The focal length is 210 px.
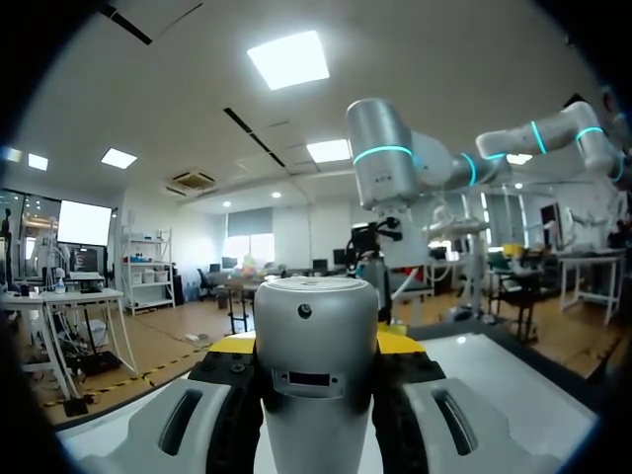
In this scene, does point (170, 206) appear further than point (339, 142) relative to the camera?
Yes

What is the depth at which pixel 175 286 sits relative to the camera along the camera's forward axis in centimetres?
396.3

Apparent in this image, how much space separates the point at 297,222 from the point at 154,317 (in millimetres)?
3914

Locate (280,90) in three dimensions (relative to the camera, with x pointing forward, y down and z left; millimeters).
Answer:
(1671, -1559, 404)

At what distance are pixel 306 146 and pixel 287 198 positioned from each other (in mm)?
2187

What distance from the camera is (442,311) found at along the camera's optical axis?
2.817m

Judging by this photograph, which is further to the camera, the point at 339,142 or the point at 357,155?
the point at 339,142

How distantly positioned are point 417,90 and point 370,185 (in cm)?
225.8

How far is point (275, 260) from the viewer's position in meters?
5.170

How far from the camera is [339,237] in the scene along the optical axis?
504.6cm

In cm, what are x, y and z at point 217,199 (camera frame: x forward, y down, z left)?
(445.2, -104.9, 243.7)

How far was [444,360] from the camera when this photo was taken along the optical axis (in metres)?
0.292

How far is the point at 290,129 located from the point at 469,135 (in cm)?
263.0

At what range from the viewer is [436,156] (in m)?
0.312

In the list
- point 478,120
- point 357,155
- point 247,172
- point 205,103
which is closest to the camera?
point 357,155

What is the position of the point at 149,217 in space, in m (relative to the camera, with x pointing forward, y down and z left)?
(3.535, -0.601, 3.870)

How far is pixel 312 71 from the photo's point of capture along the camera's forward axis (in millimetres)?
1395

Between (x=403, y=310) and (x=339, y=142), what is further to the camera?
(x=403, y=310)

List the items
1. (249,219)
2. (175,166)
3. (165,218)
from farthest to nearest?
(249,219), (165,218), (175,166)

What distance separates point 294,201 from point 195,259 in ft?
10.085

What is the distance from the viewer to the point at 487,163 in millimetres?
408

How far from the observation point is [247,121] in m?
2.113

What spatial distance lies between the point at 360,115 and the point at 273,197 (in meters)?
4.698
